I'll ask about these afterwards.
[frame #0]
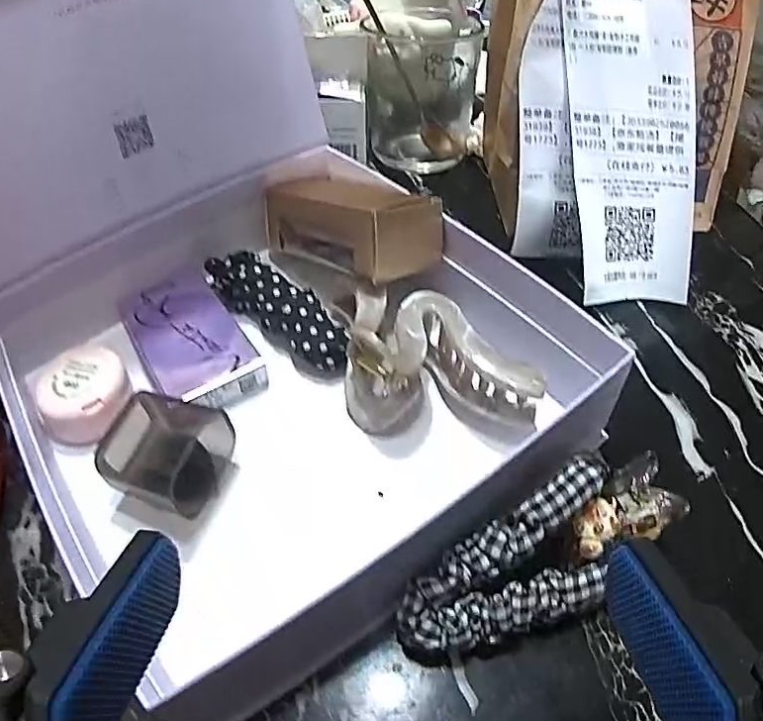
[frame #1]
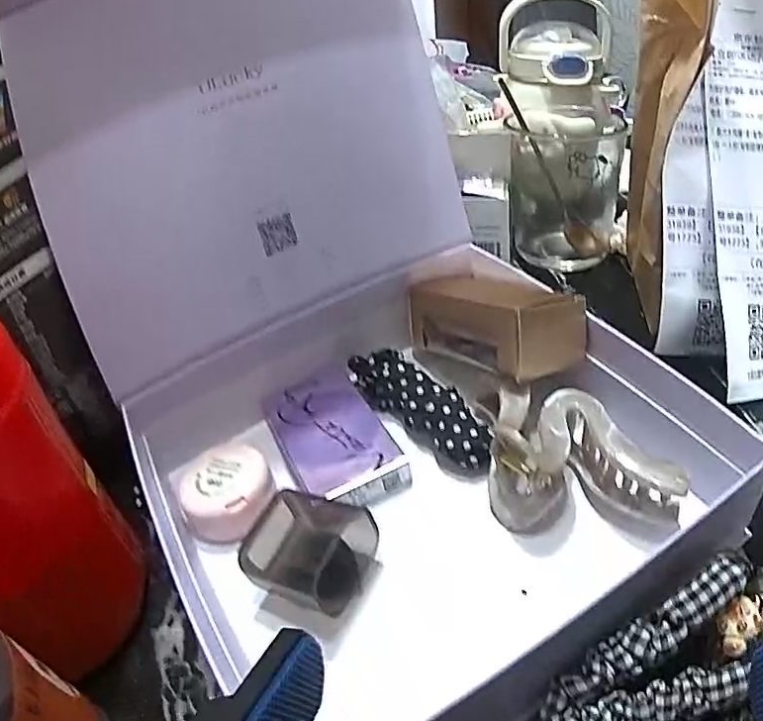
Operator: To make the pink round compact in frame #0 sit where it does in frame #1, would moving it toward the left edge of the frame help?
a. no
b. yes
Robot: a
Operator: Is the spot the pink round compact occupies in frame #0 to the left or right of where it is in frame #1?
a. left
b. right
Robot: a
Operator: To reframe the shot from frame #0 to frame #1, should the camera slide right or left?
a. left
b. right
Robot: a
